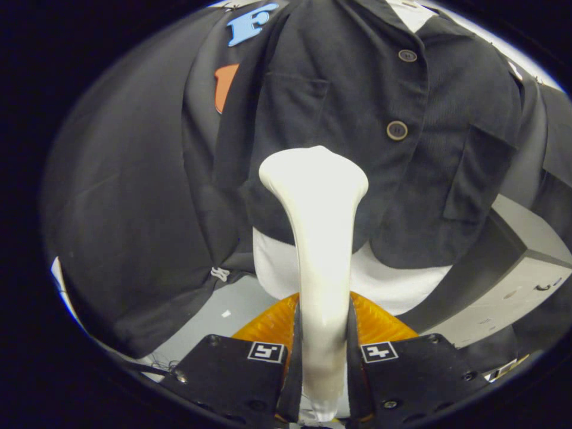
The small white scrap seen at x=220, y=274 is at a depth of 69.3 centimetres.
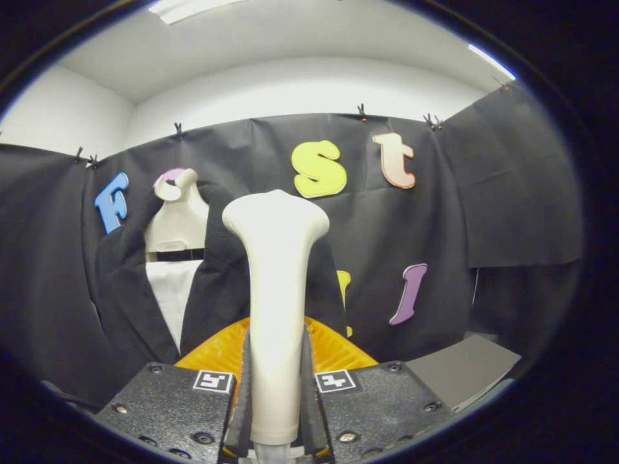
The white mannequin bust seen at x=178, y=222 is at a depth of 20.8 centimetres.
